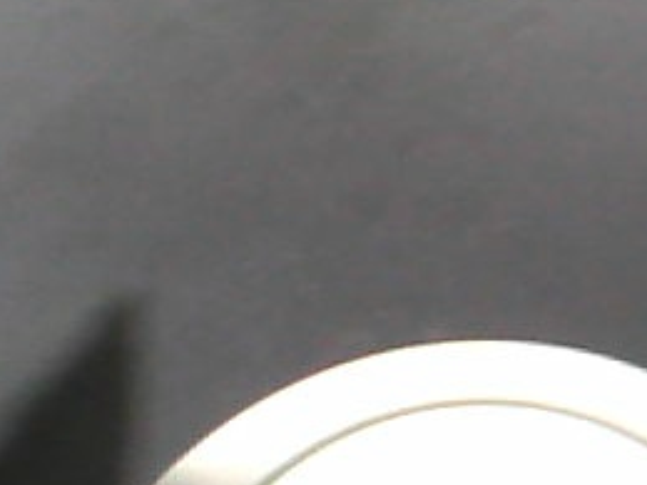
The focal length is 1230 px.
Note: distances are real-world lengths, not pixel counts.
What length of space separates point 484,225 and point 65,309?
98 mm

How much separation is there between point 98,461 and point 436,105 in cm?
24.3

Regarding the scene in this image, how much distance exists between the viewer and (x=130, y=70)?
1.202 ft

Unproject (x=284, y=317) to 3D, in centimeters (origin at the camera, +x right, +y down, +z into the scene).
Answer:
(-0.8, 1.6, 28.6)

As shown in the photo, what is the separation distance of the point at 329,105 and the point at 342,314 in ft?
0.270

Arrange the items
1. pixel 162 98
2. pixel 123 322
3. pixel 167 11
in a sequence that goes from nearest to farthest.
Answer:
pixel 123 322 → pixel 162 98 → pixel 167 11

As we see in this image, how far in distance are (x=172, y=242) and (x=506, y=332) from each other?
8.5 cm

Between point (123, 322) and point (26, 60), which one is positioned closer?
point (123, 322)

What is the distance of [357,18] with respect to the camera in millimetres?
382

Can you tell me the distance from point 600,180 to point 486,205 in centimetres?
3.2

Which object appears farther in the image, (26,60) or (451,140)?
(26,60)

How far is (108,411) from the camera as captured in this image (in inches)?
4.55

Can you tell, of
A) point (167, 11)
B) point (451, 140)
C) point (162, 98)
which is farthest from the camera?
point (167, 11)

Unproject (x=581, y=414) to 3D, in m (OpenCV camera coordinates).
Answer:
(0.031, 0.020, 0.149)

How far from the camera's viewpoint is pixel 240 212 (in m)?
0.314

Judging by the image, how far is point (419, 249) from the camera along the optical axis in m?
0.299

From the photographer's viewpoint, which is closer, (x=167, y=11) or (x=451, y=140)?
(x=451, y=140)

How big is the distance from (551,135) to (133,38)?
0.132 meters

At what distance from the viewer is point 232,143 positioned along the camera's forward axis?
1.104 feet

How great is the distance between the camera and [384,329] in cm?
28.1

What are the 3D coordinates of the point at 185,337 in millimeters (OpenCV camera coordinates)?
(-29, 20, 283)

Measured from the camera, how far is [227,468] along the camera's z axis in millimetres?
147

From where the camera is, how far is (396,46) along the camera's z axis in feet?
1.213
